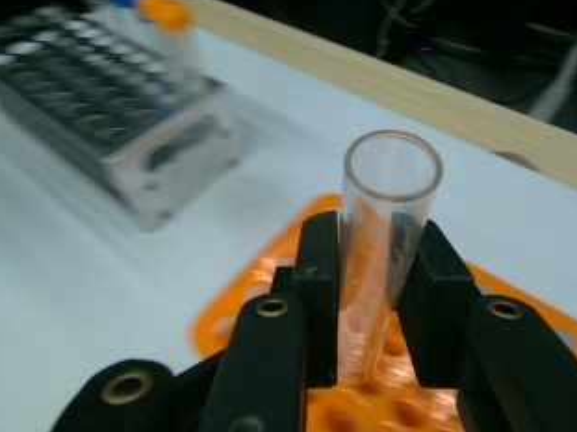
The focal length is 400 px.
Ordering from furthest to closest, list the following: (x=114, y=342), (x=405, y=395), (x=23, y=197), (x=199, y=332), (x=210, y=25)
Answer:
(x=210, y=25)
(x=23, y=197)
(x=114, y=342)
(x=199, y=332)
(x=405, y=395)

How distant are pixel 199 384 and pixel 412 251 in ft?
0.146

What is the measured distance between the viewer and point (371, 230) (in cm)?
7.0

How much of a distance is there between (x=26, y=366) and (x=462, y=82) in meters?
1.624

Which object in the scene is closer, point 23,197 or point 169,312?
point 169,312

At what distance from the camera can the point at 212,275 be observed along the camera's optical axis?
0.284m

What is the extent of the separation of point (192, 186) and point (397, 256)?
0.265 meters

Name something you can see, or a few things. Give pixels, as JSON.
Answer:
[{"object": "clear open-topped tube", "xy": [383, 245]}]

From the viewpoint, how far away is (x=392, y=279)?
0.261ft

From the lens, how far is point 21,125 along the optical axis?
0.399 m

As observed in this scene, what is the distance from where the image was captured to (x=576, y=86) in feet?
4.673

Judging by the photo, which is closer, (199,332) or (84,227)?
(199,332)

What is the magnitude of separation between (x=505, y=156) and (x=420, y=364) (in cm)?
33.7

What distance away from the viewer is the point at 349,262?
0.261 ft

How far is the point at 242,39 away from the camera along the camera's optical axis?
528 millimetres

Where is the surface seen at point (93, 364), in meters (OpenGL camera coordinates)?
(-0.117, -0.090, -0.254)

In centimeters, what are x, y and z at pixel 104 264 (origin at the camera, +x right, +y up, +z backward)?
(-13.0, -3.4, -29.9)

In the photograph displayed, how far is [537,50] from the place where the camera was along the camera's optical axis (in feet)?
5.031
